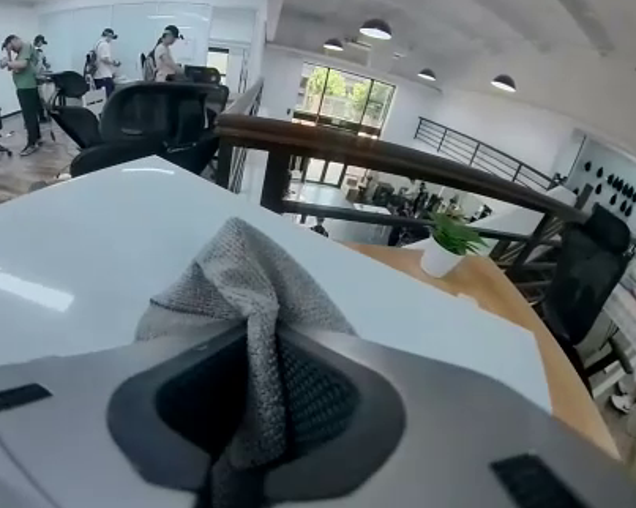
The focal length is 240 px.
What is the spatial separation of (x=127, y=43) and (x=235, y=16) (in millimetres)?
2209

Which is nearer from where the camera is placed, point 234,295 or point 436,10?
point 234,295

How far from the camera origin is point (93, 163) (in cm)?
36.1

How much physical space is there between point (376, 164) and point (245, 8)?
4.860 meters

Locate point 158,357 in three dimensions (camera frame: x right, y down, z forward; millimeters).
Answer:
(-48, 35, 65)

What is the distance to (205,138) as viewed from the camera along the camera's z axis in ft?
1.978

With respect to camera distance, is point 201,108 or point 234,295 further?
point 201,108

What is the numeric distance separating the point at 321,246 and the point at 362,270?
0.129 feet

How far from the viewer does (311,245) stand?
206 millimetres

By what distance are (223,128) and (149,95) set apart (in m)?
0.196

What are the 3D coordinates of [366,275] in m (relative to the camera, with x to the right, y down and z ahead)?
(0.040, 0.018, 0.200)

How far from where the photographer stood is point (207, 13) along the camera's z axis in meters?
2.600

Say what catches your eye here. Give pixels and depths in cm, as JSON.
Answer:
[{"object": "cloth", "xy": [246, 292], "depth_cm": 10.6}]

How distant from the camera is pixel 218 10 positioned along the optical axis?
270.0 cm

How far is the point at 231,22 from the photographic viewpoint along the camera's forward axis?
117.01 inches

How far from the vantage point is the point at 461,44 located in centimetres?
418.4

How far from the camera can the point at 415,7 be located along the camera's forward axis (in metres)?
3.149

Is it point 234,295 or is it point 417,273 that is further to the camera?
point 417,273
